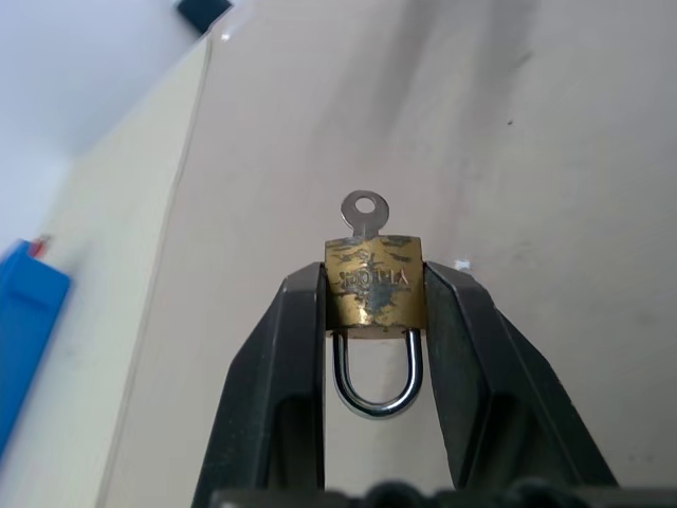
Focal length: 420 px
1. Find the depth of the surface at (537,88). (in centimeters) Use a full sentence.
The estimated depth of the surface at (537,88) from the camera is 16.5 centimeters.
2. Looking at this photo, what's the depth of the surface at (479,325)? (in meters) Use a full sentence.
Relative to the camera, the surface at (479,325) sits at a depth of 0.068 meters.
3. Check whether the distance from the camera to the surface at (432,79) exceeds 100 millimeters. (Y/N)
Y.
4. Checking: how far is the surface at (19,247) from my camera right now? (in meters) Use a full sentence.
The camera sees the surface at (19,247) at a depth of 0.422 meters.
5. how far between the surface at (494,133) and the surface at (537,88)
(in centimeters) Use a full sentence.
The surface at (494,133) and the surface at (537,88) are 2.4 centimeters apart.
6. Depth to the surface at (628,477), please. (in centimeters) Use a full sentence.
Relative to the camera, the surface at (628,477) sits at a depth of 9.2 centimeters.
